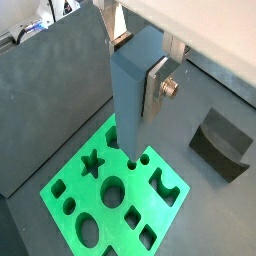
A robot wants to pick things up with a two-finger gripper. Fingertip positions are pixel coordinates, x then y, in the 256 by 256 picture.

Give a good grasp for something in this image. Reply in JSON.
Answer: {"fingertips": [[203, 160], [213, 139]]}

